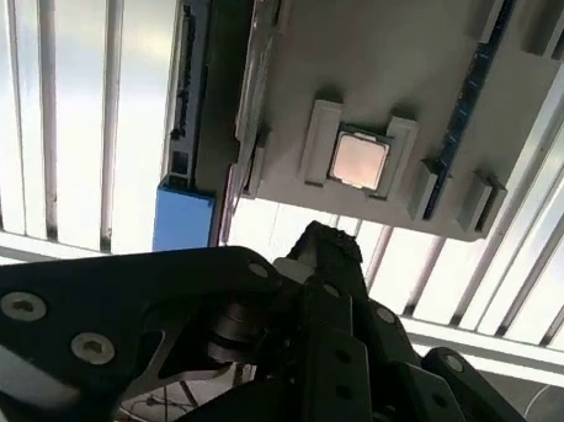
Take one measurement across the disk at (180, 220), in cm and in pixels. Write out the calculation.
True span ≈ 2.0 cm
Edge pixels: (156, 218), (211, 223)
Span in the image = sqrt((211 - 156)^2 + (223 - 218)^2) = 55 px
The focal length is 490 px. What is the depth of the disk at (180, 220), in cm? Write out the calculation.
Depth = focal length * true span / span in the image = 490 * 2.0 / 55 = 17.8 cm
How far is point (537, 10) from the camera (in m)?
0.27
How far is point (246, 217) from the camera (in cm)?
35.1
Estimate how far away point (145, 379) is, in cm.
9.7
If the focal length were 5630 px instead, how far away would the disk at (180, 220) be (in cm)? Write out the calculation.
Depth = focal length * true span / span in the image = 5630 * 2.0 / 55 = 204.7 cm
